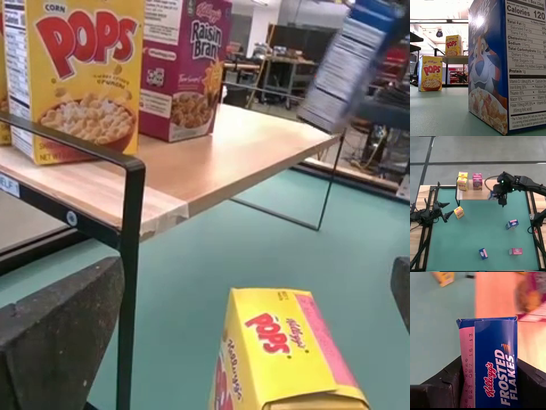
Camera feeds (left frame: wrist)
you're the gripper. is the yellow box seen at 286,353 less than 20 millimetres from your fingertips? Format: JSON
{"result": false}
